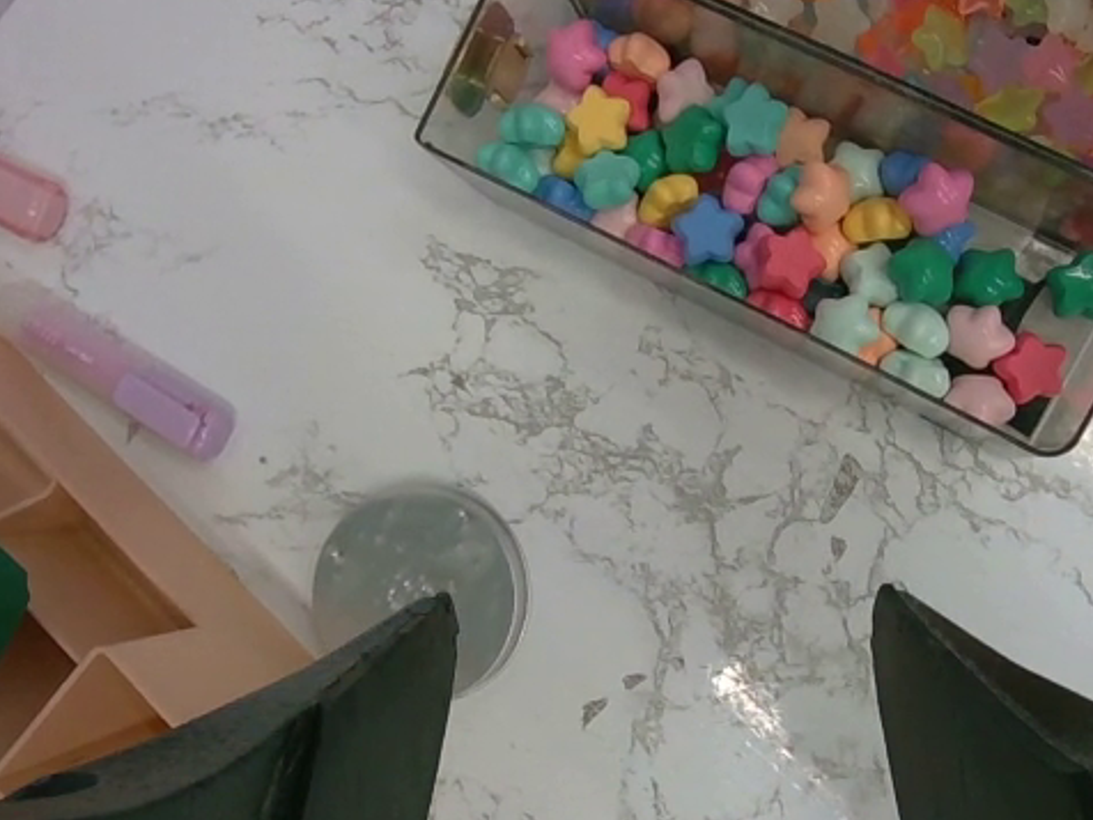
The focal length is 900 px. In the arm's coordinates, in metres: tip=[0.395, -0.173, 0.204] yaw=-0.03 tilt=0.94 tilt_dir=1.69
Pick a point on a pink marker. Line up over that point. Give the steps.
Pink marker: at (1, 189)
Going straight down, the gripper lands at: (764, 573)
Gap right in the picture ~ -0.317 m
Gap up in the picture ~ 0.161 m
Picture right, in the arm's axes = (cos(yaw), sin(yaw)) = (cos(-0.03), sin(-0.03)) = (1.000, -0.030)
Picture up, in the arm's axes = (-sin(yaw), cos(yaw)) = (0.030, 1.000)
Move = gap right * picture right + gap up * picture up = -0.317 * (1.000, -0.030) + 0.161 * (0.030, 1.000) = (-0.312, 0.171) m
Goal = tip + move = (0.395, -0.173) + (-0.312, 0.171) = (0.083, -0.002) m
Length of the move = sqrt((-0.312)**2 + 0.171**2) = 0.356 m
Lined up already (within 0.02 m)? 0.356 >= 0.02, so no
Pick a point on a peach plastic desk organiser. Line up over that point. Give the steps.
Peach plastic desk organiser: at (118, 614)
Going straight down, the gripper lands at: (764, 573)
Gap right in the picture ~ -0.241 m
Gap up in the picture ~ -0.016 m
Picture right, in the arm's axes = (cos(yaw), sin(yaw)) = (cos(-0.03), sin(-0.03)) = (1.000, -0.030)
Picture up, in the arm's axes = (-sin(yaw), cos(yaw)) = (0.030, 1.000)
Move = gap right * picture right + gap up * picture up = -0.241 * (1.000, -0.030) + (-0.016) * (0.030, 1.000) = (-0.241, -0.009) m
Goal = tip + move = (0.395, -0.173) + (-0.241, -0.009) = (0.154, -0.182) m
Length of the move = sqrt((-0.241)**2 + (-0.009)**2) = 0.241 m
Lined up already (within 0.02 m)? 0.241 >= 0.02, so no
